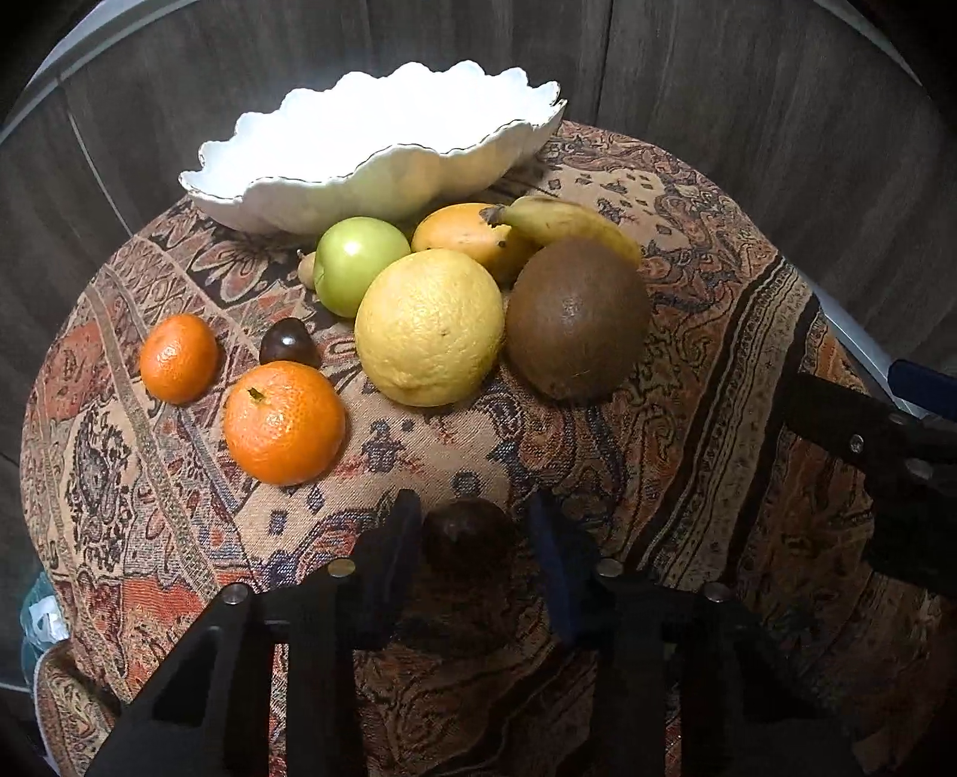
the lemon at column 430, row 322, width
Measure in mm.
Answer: Maybe 50 mm.
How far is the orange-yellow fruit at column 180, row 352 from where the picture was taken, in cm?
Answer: I'd say 13.1 cm.
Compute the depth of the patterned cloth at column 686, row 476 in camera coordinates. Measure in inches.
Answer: 5.0 in from the camera.
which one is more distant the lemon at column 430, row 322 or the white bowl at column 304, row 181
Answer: That would be the white bowl.
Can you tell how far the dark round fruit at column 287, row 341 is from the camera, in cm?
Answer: Roughly 14.3 cm from the viewpoint.
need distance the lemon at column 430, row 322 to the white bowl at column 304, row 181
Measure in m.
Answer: Around 0.102 m, point to point.
